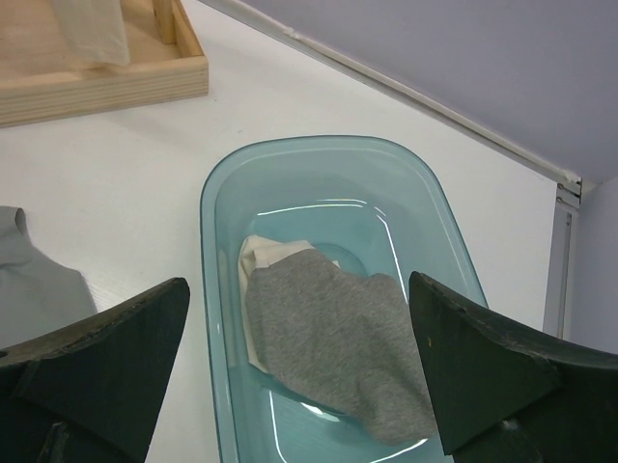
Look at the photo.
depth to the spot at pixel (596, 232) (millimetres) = 564
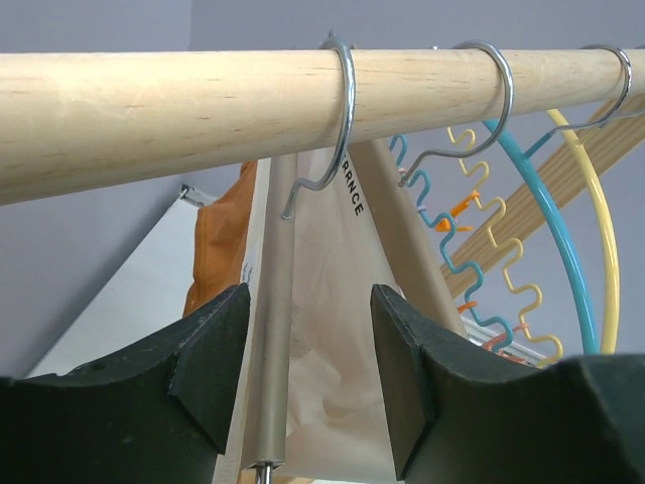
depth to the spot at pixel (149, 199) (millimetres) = 693
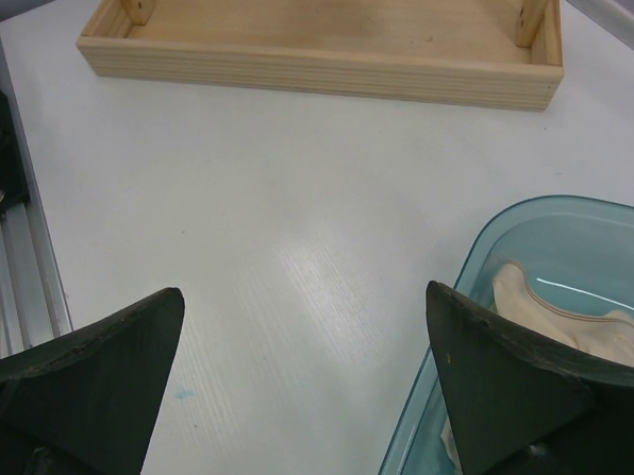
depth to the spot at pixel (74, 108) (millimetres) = 541
